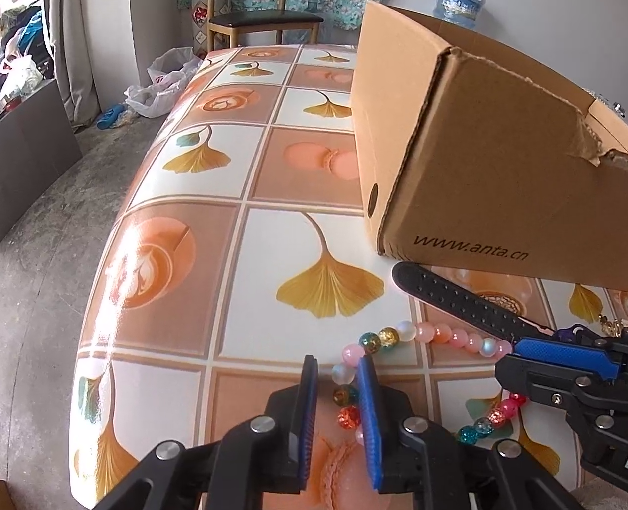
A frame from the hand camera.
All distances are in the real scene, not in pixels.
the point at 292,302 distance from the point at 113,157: 118.6 cm
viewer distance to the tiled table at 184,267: 14.4 cm
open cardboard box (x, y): 508,168
